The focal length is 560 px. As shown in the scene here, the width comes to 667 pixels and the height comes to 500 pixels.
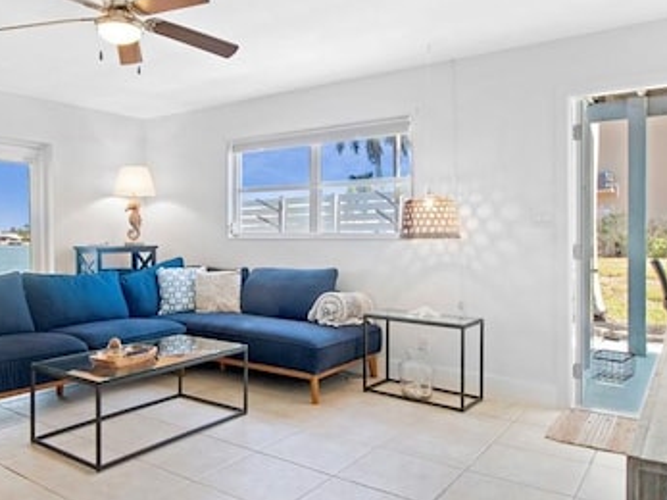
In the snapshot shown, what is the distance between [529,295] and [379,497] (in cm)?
212

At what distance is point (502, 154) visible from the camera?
4.22 metres

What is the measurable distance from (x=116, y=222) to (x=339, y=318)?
9.37ft

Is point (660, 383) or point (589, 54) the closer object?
point (660, 383)

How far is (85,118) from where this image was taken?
534 centimetres

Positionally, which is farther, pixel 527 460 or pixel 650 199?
pixel 650 199

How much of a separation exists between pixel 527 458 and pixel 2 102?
189 inches

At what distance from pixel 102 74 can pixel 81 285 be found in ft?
5.58

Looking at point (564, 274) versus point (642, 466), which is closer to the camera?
point (642, 466)

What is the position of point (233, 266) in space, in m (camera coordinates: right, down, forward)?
(-1.01, 0.17, 5.50)

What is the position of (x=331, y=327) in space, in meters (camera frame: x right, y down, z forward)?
(-0.04, 0.58, 4.23)

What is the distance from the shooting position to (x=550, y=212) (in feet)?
13.3

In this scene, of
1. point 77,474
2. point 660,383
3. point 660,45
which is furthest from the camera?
point 660,45

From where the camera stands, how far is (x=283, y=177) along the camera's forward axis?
531cm

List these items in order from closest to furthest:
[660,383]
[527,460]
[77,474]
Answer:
[660,383]
[77,474]
[527,460]

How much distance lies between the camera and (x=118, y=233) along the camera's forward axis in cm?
572

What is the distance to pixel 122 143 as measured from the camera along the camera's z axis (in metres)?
5.74

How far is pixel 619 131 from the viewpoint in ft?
18.0

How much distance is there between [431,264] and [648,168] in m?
1.82

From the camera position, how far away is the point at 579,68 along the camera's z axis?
3987mm

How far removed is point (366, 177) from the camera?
4885 mm

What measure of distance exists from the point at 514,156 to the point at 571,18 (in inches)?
35.5

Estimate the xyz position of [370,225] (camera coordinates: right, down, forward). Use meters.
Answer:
(0.27, -0.20, 4.86)
